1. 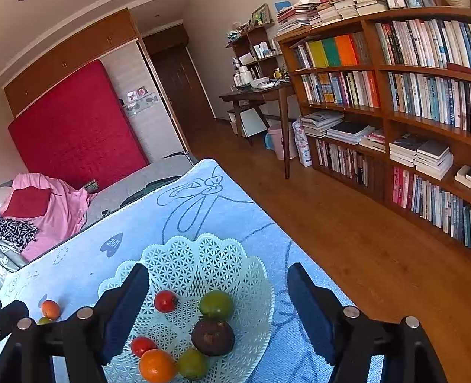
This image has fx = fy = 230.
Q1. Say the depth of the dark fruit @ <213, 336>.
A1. 0.175 m

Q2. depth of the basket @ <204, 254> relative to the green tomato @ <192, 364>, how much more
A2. 0.111 m

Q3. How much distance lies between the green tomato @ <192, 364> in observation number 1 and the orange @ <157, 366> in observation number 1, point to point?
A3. 0.032 m

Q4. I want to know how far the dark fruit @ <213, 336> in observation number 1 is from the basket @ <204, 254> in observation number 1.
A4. 0.108 m

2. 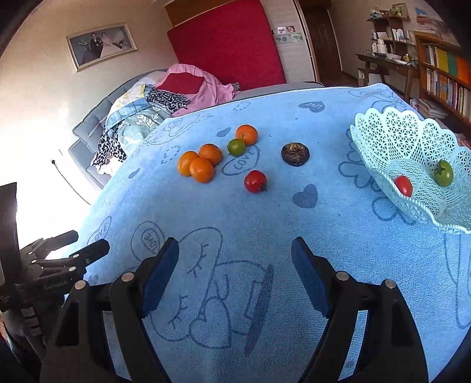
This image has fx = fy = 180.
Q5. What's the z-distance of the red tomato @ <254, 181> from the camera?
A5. 0.220 m

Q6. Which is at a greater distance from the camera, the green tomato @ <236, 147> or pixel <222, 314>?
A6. the green tomato @ <236, 147>

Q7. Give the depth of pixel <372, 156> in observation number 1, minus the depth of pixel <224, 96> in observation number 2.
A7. -0.680 m

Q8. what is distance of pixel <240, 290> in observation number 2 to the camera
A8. 0.153 m

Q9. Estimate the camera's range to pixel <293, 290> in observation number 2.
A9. 0.137 m

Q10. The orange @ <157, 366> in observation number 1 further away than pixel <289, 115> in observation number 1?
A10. nope

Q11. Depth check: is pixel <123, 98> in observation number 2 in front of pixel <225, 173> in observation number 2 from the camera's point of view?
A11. nope

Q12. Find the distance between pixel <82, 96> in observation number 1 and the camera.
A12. 2.389 m

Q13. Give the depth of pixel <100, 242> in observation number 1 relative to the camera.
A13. 0.450 m

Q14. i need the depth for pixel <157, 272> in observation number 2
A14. 0.080 m

